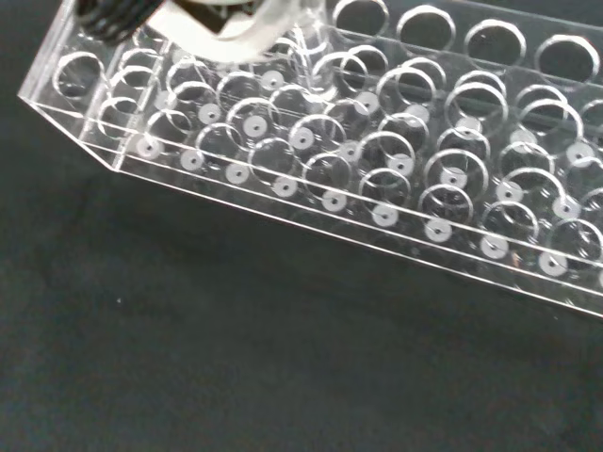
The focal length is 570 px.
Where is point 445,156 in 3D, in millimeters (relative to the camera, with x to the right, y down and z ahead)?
(63, -31, 259)

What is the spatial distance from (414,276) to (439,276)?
0.01m

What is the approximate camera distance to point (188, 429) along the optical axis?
0.24m

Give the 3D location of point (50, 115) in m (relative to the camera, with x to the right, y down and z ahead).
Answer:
(-0.098, -0.043, 0.224)

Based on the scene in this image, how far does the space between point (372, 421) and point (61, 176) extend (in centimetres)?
18.7

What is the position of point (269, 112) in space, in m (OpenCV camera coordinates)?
(-0.017, -0.055, 0.277)

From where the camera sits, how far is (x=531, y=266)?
9.56 inches

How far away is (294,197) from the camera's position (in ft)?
0.87

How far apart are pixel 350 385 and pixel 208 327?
0.07 metres

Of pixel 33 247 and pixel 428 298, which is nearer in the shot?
pixel 428 298

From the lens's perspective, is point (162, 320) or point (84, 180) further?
point (84, 180)

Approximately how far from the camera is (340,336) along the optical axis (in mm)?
247

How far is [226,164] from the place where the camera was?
10.78 inches

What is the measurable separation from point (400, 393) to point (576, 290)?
8.3 centimetres

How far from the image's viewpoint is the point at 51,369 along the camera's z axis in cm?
25.9

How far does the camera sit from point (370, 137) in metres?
0.27

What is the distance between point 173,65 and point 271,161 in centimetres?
7.2

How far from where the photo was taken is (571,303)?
238mm

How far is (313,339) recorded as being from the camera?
0.25m

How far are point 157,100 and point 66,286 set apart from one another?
0.10m
